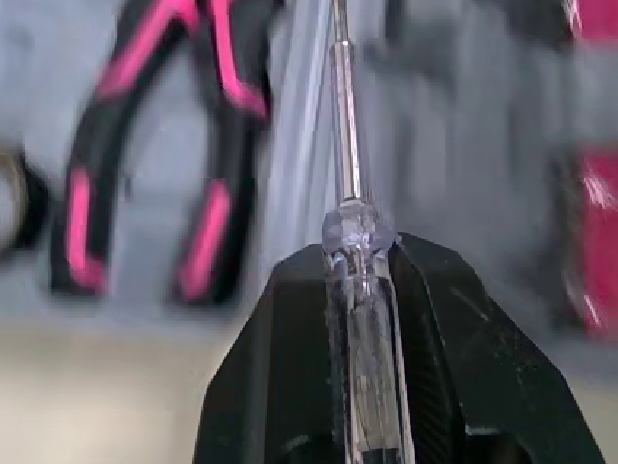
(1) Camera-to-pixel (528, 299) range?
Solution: 14.9 cm
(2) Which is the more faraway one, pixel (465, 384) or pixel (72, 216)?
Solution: Pixel (72, 216)
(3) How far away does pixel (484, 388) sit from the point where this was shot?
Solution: 6.2 cm
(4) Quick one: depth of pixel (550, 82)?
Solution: 15.9 cm
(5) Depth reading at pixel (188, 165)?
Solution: 15.8 cm
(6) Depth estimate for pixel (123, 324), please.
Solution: 14.8 cm
